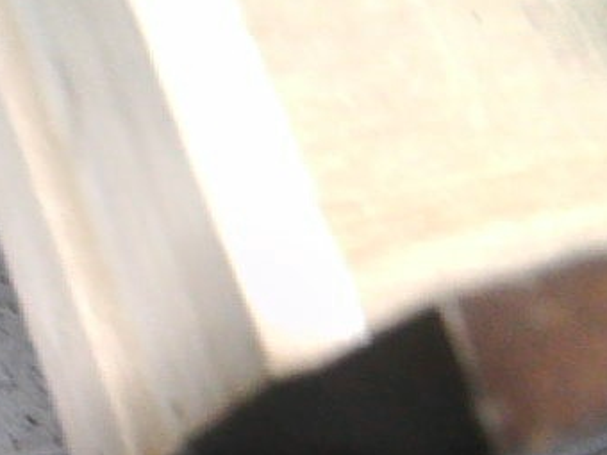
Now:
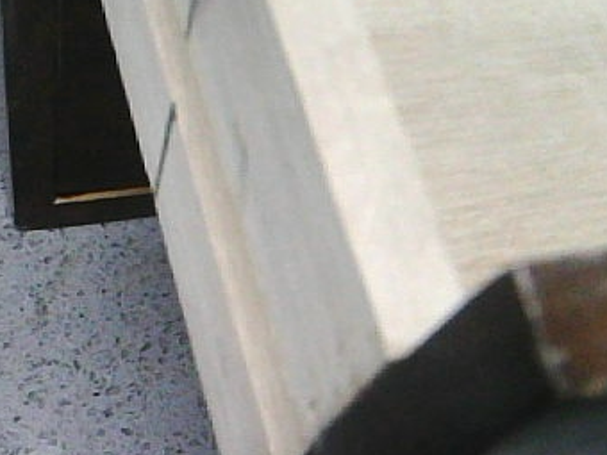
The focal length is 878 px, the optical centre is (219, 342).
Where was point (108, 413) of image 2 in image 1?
out of view
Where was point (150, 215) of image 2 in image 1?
out of view
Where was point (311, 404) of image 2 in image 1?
moved
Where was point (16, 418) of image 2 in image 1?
out of view
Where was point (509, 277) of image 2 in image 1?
moved
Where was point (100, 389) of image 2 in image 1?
out of view
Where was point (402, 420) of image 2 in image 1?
moved
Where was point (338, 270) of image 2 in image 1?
moved
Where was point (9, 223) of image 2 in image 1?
out of view
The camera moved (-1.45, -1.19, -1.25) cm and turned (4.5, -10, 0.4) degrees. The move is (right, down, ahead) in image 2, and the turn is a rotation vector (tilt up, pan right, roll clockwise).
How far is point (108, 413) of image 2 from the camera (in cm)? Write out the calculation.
In image 1: out of view, so can't triangulate
Depth ~ 24.9 cm
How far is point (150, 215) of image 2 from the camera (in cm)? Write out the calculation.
In image 1: out of view, so can't triangulate
Depth ~ 28.1 cm
